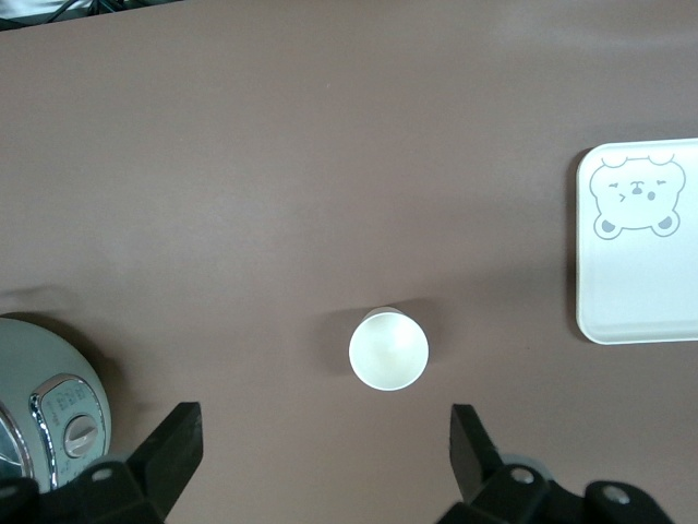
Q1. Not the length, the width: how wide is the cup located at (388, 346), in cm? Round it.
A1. 8 centimeters

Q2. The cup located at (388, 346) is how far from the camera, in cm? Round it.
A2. 46 centimeters

